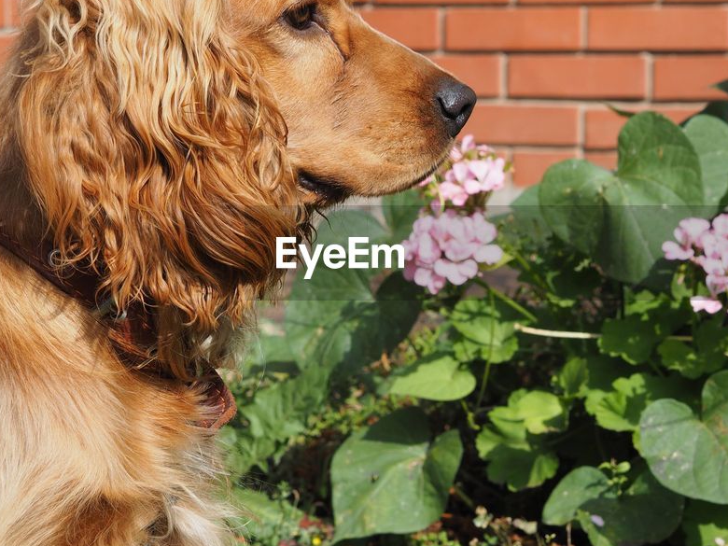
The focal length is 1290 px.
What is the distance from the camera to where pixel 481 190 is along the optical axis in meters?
2.92

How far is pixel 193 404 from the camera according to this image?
2286 millimetres

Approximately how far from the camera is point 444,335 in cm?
344

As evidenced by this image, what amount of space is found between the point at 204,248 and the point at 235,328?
267 millimetres

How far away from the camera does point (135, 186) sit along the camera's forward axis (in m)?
2.10

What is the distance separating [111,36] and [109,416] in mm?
616

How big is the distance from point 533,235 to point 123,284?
1590mm

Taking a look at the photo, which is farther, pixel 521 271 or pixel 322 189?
pixel 521 271

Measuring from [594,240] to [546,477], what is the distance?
0.55m

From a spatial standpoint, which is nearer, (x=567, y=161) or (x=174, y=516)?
(x=174, y=516)

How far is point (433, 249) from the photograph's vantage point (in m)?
2.88

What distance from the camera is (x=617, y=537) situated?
2.74 metres

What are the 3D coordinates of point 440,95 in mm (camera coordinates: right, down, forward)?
(148, -346, 2496)

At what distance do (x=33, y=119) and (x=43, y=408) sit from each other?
457mm

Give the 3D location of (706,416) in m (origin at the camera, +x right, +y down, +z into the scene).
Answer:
(0.71, 0.30, 2.66)

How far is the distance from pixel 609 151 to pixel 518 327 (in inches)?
77.6

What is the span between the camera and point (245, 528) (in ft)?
9.63

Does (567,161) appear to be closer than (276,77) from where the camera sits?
No

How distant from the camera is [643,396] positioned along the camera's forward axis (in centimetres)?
281

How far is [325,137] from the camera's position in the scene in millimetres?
2403

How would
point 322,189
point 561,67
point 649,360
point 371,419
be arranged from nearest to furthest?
point 322,189
point 649,360
point 371,419
point 561,67

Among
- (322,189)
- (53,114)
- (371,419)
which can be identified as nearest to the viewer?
(53,114)

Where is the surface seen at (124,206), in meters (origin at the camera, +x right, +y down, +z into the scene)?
(-0.39, -0.11, 2.09)
